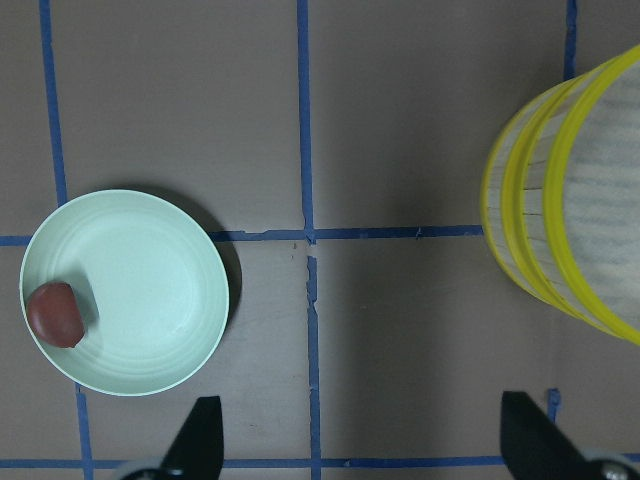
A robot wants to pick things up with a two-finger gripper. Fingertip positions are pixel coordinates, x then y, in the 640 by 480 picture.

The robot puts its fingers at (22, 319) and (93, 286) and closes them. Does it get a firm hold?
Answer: Yes

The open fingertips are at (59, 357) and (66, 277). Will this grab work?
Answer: No

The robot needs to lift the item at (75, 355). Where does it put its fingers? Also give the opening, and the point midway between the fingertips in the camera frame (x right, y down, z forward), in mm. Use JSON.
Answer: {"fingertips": [[33, 349], [103, 300]], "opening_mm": 90, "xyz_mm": [-251, 82, 456]}

